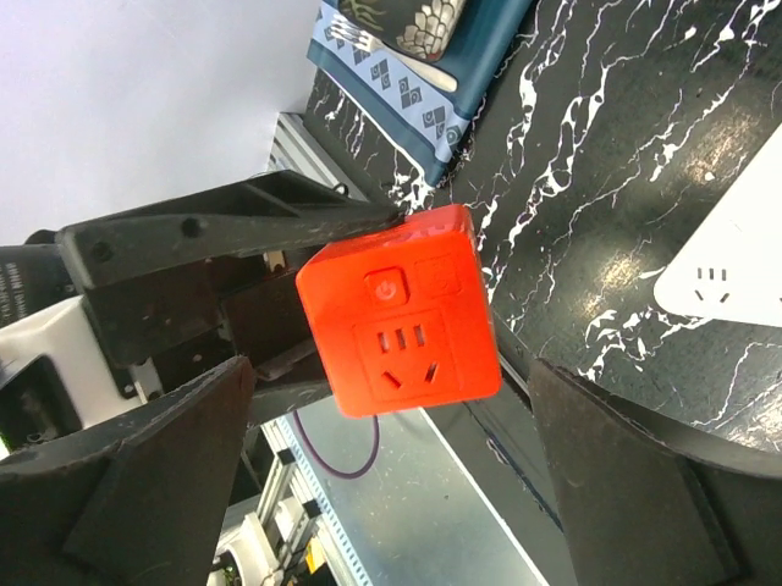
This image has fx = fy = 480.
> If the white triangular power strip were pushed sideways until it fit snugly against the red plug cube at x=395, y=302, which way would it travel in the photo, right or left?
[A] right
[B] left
B
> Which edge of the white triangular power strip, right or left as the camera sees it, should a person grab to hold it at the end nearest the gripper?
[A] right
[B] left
B
